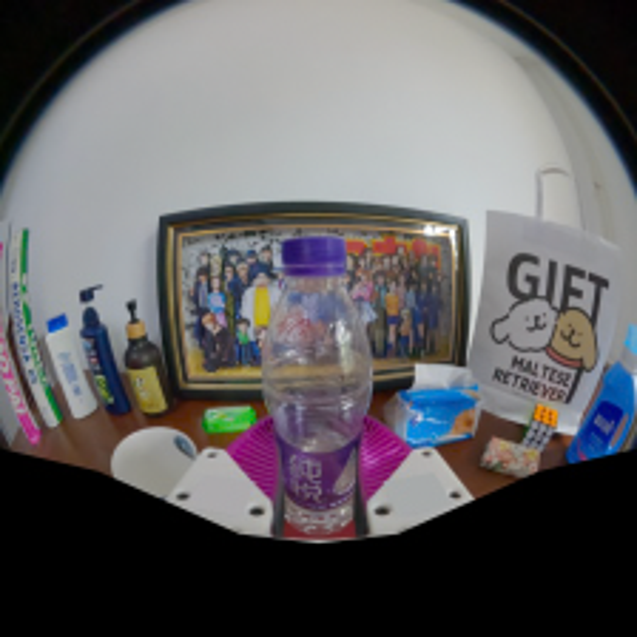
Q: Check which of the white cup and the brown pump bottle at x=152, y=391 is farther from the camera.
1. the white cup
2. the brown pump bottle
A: 2. the brown pump bottle
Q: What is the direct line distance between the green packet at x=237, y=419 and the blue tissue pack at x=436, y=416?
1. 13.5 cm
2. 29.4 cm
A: 2. 29.4 cm
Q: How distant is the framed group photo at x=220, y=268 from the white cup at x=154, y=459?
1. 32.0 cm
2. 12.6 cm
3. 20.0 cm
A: 1. 32.0 cm
